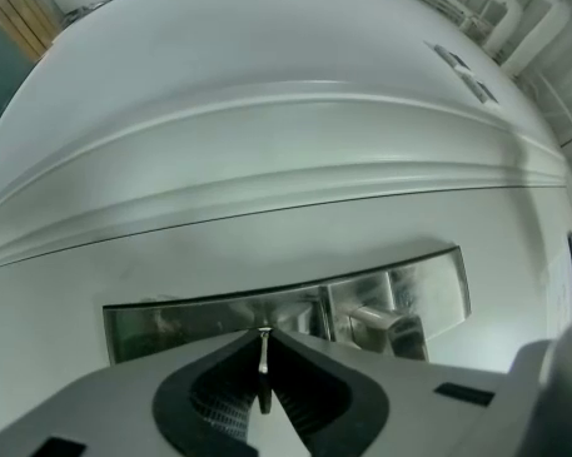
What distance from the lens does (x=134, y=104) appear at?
0.488ft

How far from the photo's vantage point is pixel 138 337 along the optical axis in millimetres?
103

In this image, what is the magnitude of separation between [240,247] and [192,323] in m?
0.066

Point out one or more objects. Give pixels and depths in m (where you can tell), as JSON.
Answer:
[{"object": "lock plate", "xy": [218, 324], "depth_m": 0.114}, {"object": "thin metal key", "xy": [264, 362]}, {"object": "door handle", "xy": [382, 324], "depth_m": 0.085}]

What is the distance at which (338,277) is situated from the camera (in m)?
0.135

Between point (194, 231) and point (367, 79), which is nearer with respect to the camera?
point (194, 231)

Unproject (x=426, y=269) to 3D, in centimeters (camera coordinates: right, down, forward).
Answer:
(11.7, 3.2, 13.9)

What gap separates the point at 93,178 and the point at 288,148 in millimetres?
181

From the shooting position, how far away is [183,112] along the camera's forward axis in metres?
0.137

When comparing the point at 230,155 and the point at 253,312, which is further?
the point at 230,155

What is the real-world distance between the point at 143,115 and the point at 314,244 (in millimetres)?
198

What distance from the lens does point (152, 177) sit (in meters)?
0.131

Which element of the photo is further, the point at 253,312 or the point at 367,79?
the point at 367,79

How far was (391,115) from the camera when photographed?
6.46 inches

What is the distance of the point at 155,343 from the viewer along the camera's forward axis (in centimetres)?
10.3

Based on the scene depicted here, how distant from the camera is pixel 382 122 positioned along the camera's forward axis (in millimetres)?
162

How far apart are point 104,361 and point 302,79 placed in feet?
1.060

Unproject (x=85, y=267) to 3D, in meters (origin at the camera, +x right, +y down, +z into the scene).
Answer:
(-0.179, 0.033, 0.113)
